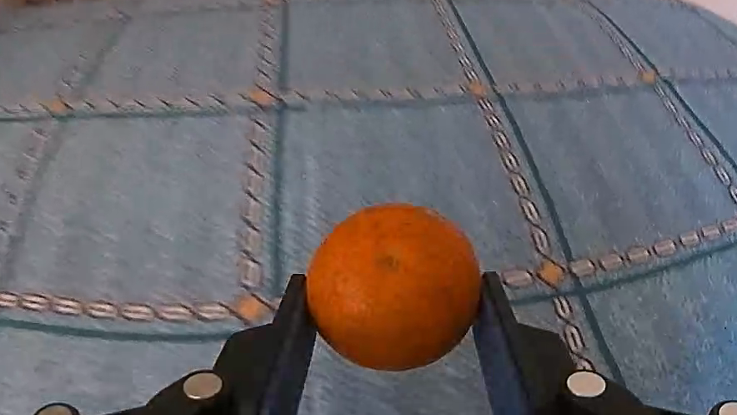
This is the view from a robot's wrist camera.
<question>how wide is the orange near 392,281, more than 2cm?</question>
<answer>yes</answer>
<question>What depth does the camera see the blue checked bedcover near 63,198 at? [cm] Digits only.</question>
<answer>21.3</answer>
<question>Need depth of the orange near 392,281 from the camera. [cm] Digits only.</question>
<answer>10.5</answer>
